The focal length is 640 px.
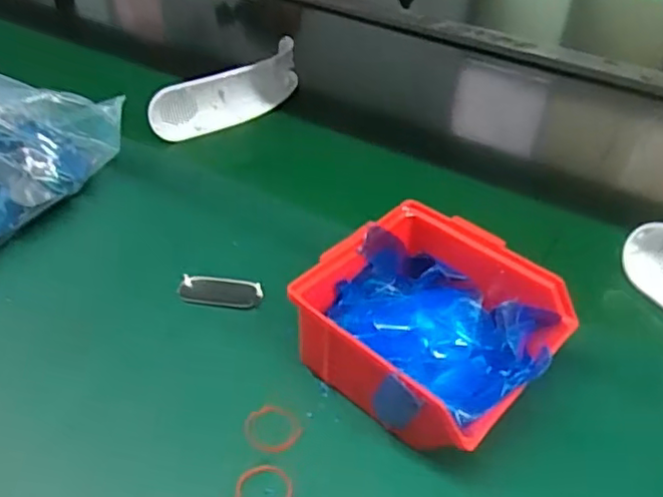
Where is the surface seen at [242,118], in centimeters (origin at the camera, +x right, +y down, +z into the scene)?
(-9.0, -13.1, 64.7)

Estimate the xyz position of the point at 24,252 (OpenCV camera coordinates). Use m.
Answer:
(-0.229, 0.003, 0.479)

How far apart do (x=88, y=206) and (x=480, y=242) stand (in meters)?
0.322

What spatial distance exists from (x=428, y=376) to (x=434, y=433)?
0.055m

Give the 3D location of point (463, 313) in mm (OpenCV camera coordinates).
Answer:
(83, 41, 402)

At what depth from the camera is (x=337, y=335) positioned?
0.363 meters

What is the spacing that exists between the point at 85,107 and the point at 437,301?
1.073 feet

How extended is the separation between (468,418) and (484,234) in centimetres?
11.9

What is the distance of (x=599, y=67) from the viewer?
80.5 cm

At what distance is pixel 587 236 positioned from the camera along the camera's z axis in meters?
0.534

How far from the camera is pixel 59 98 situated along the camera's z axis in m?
0.518

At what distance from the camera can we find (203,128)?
2.049ft

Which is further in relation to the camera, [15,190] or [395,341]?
[15,190]

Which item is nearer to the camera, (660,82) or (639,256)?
(639,256)

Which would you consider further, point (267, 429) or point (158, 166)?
point (158, 166)

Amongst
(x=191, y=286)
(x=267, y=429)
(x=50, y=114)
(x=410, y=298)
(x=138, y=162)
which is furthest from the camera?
(x=138, y=162)

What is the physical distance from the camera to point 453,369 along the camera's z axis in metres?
0.385

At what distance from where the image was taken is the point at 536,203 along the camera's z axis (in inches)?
22.65

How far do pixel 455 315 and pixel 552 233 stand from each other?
18.2 centimetres

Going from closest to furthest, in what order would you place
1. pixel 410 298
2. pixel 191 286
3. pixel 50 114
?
pixel 410 298 < pixel 191 286 < pixel 50 114

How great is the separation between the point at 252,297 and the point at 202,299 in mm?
35

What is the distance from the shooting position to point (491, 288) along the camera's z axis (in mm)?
446

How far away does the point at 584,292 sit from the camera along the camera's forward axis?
47.2 centimetres
